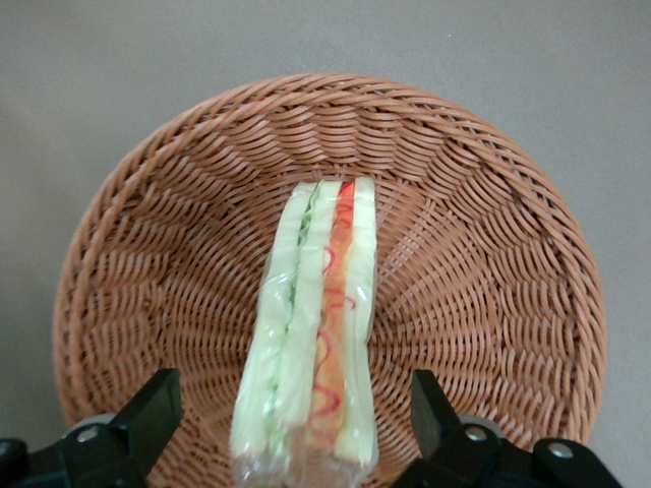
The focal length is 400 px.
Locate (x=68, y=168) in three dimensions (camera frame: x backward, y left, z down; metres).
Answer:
(-0.252, 0.167, -0.052)

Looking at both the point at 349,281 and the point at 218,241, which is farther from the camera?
the point at 218,241

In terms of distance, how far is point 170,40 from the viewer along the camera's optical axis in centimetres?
23.9

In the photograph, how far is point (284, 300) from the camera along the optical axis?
0.169m

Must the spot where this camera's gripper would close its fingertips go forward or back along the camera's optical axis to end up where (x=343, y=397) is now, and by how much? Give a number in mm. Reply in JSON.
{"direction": "back", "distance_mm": 20}

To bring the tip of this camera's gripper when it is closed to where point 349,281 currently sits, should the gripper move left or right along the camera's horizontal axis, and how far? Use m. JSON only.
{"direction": "right", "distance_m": 0.021}

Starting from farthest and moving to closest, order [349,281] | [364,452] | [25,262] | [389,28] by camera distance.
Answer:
[25,262]
[389,28]
[349,281]
[364,452]

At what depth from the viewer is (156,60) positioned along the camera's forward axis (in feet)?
0.791

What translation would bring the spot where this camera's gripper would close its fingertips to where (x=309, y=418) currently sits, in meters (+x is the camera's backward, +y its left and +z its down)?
(0.025, -0.006, 0.007)

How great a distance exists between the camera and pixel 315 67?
23.8cm

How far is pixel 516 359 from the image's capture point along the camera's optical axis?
0.787ft

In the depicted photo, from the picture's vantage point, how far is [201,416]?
259mm

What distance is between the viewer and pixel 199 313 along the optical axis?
25.2 cm

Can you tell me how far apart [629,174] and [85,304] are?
327mm

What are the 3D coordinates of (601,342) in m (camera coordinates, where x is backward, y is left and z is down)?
(-0.200, -0.140, 0.048)

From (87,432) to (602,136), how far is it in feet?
0.955

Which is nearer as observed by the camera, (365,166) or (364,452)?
(364,452)

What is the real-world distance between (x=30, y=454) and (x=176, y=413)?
0.158 feet

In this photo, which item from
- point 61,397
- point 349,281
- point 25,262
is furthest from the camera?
point 25,262

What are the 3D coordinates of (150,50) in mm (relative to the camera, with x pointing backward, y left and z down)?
(-240, 109, -122)

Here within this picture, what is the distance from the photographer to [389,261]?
0.241 meters

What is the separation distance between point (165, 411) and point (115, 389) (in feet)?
0.402

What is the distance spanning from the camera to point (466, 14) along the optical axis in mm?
231

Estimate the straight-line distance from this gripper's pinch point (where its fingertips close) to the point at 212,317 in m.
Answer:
0.108

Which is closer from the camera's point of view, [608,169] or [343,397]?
[343,397]

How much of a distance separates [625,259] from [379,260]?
0.156m

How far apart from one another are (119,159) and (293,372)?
0.190 meters
